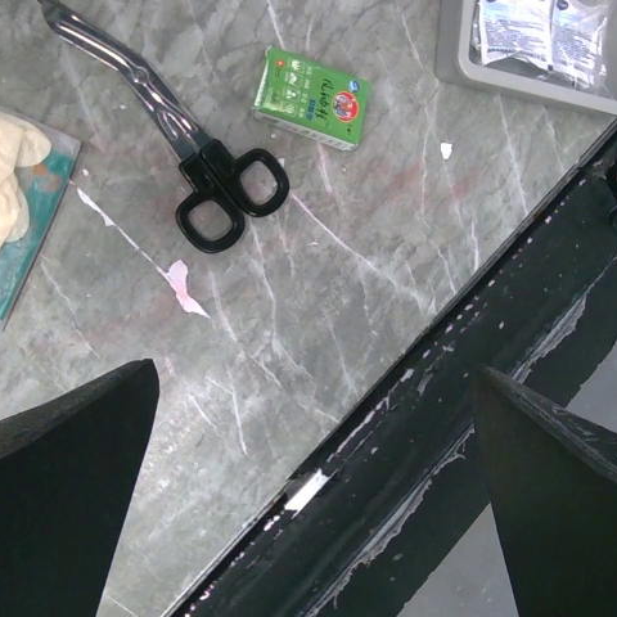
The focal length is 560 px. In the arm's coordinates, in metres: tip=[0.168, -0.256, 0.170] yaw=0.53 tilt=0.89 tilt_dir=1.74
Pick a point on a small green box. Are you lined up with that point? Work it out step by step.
Small green box: pixel (310, 97)
Spot straight below the gripper: (204, 322)
Gap right in the image: about 0.049 m
Gap up in the image: about 0.115 m
Image right, in the arm's axes = (cos(yaw), sin(yaw)) = (cos(0.53), sin(0.53)) = (0.863, 0.506)
Image up, in the arm's axes = (-sin(yaw), cos(yaw)) = (-0.506, 0.863)
Move = gap right * image right + gap up * image up = 0.049 * (0.863, 0.506) + 0.115 * (-0.506, 0.863) = (-0.016, 0.124) m
New position = tip + move = (0.168, -0.256) + (-0.016, 0.124) = (0.152, -0.132) m
Distance to move = sqrt((-0.016)^2 + 0.124^2) = 0.125 m
Lined up (within 0.02 m)? 0.125 >= 0.02, so no
